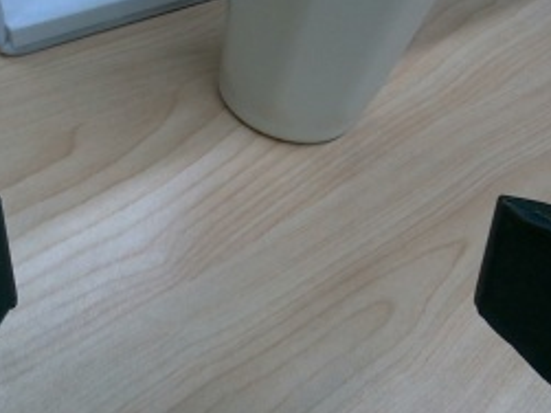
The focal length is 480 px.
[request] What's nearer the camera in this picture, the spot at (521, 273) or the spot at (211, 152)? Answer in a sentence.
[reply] Between the spot at (211, 152) and the spot at (521, 273), the nearer to the camera turns out to be the spot at (521, 273).
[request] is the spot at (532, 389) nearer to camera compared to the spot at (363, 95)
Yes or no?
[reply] yes
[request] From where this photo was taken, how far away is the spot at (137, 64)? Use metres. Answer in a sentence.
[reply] Relative to the camera, the spot at (137, 64) sits at a depth of 0.229m.
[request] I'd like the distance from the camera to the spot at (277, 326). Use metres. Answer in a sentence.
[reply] The z-distance from the camera to the spot at (277, 326) is 0.160m.
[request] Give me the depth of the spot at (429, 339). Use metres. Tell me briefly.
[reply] The spot at (429, 339) appears at a camera distance of 0.173m.
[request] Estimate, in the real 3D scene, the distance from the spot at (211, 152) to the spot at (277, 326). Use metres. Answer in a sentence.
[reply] The spot at (211, 152) and the spot at (277, 326) sit about 0.081m from each other.
